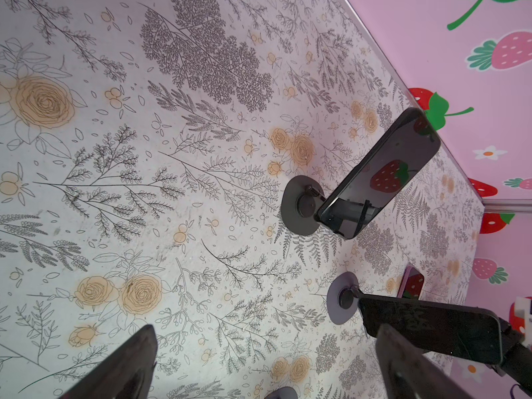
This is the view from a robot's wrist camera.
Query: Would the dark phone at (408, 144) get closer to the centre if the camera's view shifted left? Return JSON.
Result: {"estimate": "no"}
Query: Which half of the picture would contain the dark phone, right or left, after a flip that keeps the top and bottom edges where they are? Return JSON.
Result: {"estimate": "left"}
